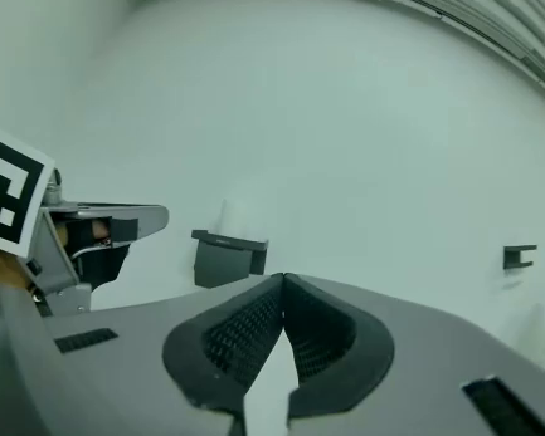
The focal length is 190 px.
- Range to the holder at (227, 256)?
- 0.402 m.
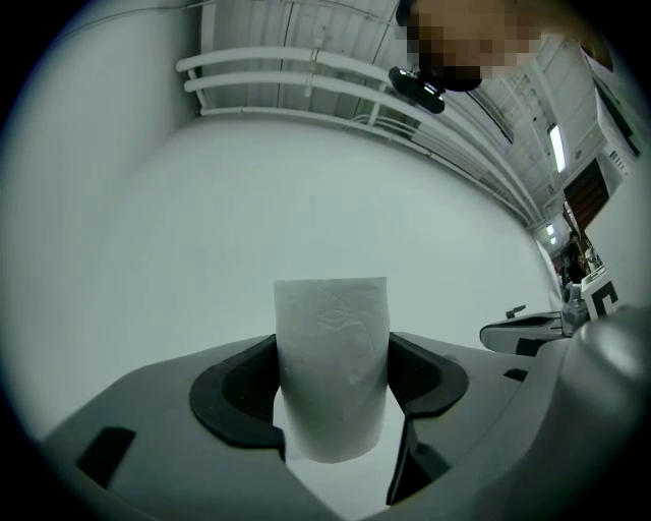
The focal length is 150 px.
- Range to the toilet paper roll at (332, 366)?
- 0.088 m.
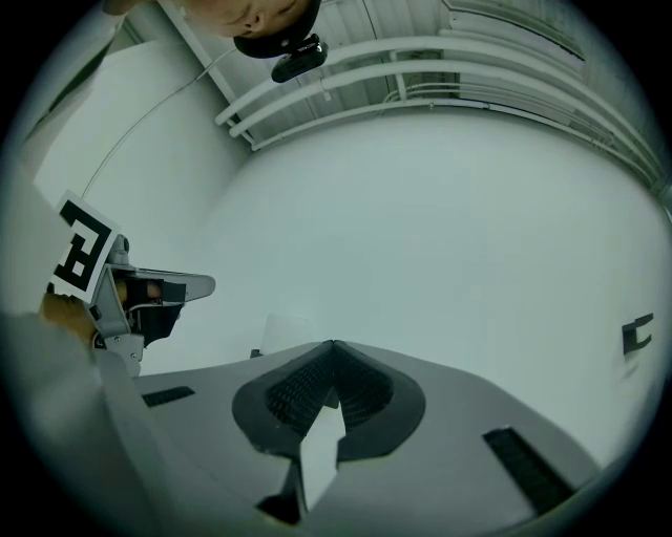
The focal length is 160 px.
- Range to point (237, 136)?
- 1.080 m.
